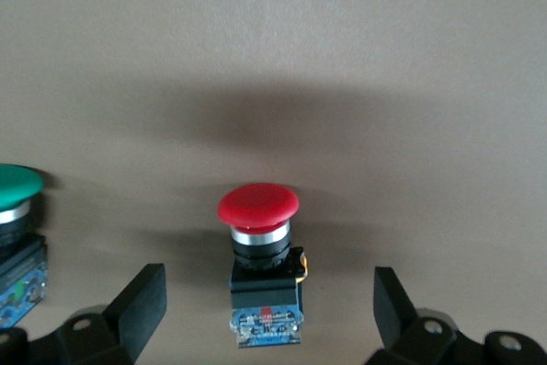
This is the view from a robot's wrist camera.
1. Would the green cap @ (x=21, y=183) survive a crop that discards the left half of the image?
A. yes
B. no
B.
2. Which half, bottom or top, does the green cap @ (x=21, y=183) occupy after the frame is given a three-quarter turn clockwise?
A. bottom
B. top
A.
